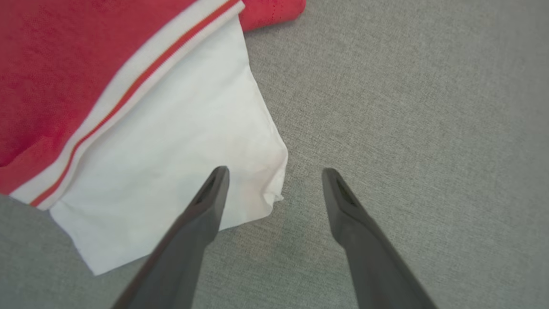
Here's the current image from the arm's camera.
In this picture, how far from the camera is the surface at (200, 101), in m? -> Depth: 0.138 m.
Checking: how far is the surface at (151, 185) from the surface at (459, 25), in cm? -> approx 25.8 cm
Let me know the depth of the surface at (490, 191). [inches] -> It's about 6.9 in away.
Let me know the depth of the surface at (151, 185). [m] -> Somewhere near 0.137 m.
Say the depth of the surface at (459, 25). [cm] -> Somewhere near 18.5 cm.
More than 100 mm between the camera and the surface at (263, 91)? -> yes
